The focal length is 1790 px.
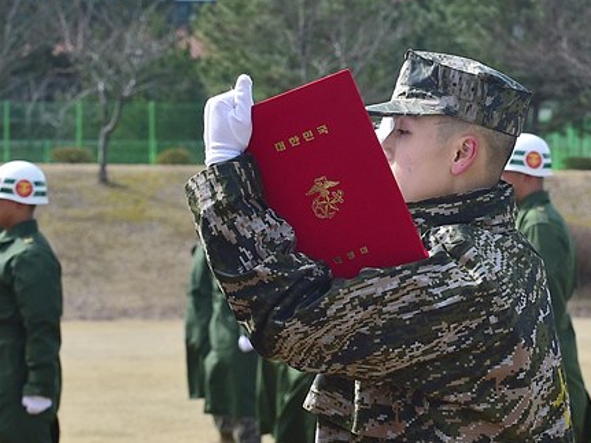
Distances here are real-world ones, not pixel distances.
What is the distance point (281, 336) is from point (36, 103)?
5318cm

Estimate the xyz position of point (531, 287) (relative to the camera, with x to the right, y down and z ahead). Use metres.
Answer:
(0.47, 0.13, 3.59)

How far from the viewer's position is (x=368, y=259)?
3.40 metres

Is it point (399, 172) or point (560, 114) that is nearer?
point (399, 172)

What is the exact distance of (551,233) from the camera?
8.79m

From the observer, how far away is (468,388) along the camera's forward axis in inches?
136

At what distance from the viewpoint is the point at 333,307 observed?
3285 mm

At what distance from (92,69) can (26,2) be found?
8067 mm

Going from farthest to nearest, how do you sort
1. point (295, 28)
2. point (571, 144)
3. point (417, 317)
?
point (571, 144) > point (295, 28) > point (417, 317)

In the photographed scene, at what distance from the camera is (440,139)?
3615mm

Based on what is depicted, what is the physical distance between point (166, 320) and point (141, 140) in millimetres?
20605

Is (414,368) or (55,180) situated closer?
(414,368)

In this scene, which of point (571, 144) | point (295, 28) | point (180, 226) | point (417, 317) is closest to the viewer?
point (417, 317)

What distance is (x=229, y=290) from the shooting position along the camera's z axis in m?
3.31

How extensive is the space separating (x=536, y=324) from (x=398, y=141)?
46 centimetres

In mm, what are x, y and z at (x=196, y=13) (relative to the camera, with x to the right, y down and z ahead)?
(-3756, -7918, 68308)

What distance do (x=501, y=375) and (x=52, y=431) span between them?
594cm

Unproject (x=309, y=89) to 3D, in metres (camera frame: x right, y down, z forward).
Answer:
(0.03, -0.25, 3.43)

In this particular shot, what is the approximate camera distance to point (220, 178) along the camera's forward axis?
3.36 meters

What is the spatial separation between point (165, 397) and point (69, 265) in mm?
18288

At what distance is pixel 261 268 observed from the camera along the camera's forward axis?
3.29 meters

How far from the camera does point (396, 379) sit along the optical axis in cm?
343

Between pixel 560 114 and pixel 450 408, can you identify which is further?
pixel 560 114
